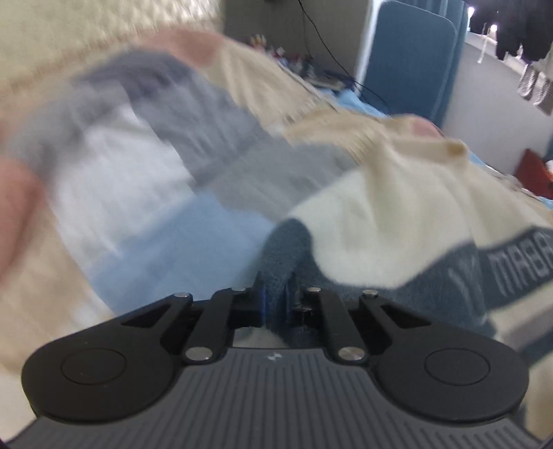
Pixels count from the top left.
Q: If I'm looking through this camera, how far away is the point at (348, 29)?
A: 842 mm.
Q: Can you tell if the point at (178, 36) is closer to the camera than the point at (420, 32)?
A: Yes.
Q: Can you tell how far the point at (71, 191) is from the camera?
A: 196 mm.
Q: The point at (240, 72) vs the point at (78, 121): is the first one nearer the camera?
A: No.
Q: Estimate how far from the lens the point at (284, 143) is.
A: 354 mm.
Q: How much is the distance from the point at (71, 191) to the point at (348, 29)?
A: 1117 mm.
